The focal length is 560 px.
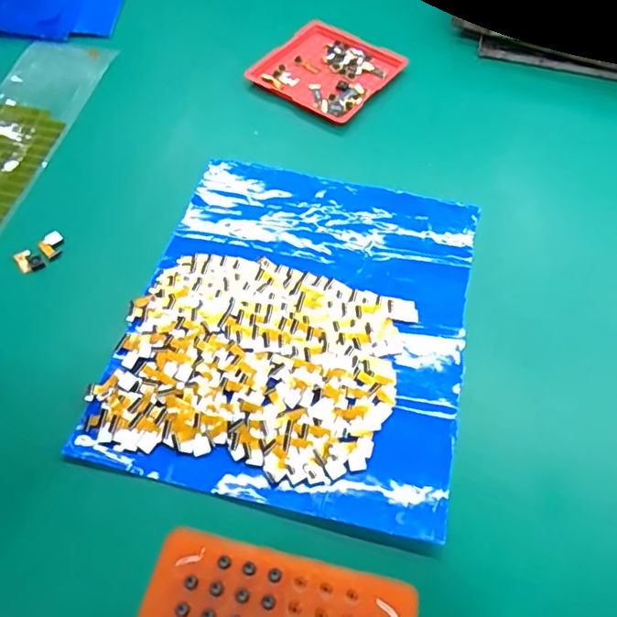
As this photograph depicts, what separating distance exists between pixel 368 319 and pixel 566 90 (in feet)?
0.921

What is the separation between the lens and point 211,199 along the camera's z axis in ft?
1.293

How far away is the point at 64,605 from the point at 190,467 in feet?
0.267

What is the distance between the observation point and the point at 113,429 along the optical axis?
295 mm

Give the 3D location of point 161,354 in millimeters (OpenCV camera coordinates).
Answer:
(-84, 26, 322)

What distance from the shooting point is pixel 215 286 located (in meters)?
0.349

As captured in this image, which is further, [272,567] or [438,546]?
[438,546]

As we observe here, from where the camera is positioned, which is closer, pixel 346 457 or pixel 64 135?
pixel 346 457

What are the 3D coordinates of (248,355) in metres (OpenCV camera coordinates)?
(-0.034, 0.027, 0.323)

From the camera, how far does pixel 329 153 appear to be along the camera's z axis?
42.0cm

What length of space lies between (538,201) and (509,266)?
0.067 meters

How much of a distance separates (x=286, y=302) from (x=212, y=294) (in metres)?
0.046

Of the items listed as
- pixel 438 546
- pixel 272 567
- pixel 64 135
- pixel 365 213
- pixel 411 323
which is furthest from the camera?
pixel 64 135

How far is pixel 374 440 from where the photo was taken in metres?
0.297

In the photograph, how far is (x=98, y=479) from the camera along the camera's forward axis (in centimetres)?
28.7

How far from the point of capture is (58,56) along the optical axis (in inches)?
18.58

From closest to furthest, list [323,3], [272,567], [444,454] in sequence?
1. [272,567]
2. [444,454]
3. [323,3]

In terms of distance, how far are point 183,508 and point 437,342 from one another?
16.7 centimetres

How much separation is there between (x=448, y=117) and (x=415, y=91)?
0.037 m

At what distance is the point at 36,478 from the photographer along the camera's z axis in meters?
0.285

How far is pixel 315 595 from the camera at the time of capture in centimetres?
19.0

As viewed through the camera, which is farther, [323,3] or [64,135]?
[323,3]

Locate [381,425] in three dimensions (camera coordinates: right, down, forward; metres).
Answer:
(0.039, 0.062, 0.302)
